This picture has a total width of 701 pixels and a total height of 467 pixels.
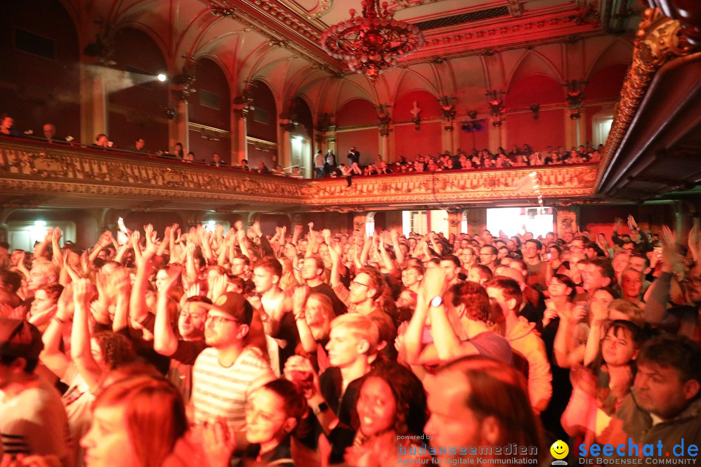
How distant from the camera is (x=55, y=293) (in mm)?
3270

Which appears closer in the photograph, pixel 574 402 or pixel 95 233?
pixel 574 402

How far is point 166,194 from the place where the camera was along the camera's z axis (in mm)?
11531

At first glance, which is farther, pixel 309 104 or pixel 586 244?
pixel 309 104

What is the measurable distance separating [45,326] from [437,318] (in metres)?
2.99

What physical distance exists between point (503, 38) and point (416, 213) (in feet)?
29.3

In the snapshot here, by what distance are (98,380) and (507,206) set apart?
52.0 feet

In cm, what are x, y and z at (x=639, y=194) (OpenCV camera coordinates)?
(768, -105, 1138)

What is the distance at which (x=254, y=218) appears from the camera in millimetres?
17125

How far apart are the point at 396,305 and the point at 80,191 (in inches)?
341

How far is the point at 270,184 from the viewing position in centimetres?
1540

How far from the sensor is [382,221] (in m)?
20.6

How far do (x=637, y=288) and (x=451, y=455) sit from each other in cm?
314

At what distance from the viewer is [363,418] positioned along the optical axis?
183 centimetres

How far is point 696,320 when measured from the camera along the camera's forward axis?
271 cm

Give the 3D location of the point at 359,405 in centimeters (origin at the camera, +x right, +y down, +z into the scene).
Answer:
(4, 76, 189)

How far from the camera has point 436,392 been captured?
1474 millimetres

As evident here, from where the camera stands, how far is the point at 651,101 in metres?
2.93

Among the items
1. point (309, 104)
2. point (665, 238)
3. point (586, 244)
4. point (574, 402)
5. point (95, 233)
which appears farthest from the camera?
point (309, 104)

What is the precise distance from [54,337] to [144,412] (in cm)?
174

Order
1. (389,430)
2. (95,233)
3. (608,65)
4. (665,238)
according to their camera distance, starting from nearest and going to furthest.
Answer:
(389,430) < (665,238) < (95,233) < (608,65)

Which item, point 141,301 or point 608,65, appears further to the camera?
point 608,65

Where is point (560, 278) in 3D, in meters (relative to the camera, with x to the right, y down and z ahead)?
(1.69, 0.36, 3.44)
